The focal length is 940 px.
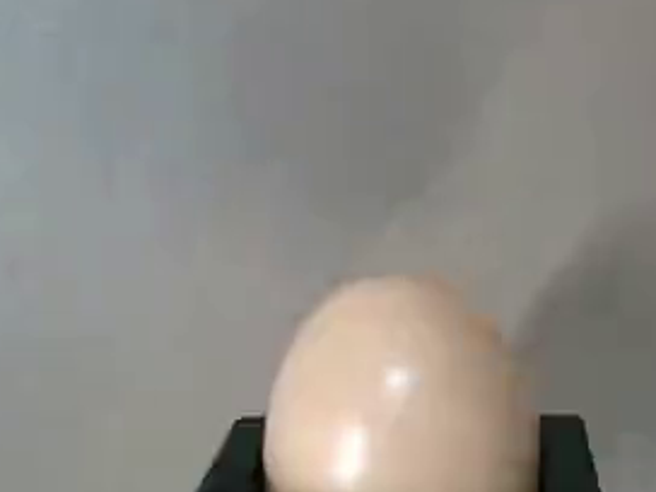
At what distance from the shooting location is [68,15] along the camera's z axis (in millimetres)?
223

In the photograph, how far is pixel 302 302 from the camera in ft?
0.73

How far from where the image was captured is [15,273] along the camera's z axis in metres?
0.23

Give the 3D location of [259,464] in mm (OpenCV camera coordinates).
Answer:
(-9, 31, 144)

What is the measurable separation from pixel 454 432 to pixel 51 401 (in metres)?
0.13

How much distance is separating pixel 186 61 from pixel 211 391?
0.08 metres

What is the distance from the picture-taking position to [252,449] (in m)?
0.14

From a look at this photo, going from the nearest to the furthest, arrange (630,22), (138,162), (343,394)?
1. (343,394)
2. (630,22)
3. (138,162)

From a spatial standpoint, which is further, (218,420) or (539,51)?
(218,420)

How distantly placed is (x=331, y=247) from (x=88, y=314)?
6.0cm

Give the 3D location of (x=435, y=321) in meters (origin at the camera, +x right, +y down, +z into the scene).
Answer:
(0.017, 0.012, 0.147)

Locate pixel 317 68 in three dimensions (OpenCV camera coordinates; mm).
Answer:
(-2, -41, 213)

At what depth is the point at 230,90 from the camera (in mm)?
218

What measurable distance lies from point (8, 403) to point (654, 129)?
0.17 metres

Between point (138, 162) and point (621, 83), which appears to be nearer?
point (621, 83)

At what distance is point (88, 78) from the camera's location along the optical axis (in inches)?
8.83

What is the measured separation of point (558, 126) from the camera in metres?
0.20

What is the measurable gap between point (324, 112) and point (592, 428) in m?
0.10

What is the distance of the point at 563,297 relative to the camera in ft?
0.69

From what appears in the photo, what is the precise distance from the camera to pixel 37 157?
23.0cm

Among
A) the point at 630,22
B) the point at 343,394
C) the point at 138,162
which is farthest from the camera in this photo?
the point at 138,162

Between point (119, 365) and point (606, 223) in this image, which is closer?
point (606, 223)

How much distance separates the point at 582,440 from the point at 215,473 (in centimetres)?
5.3
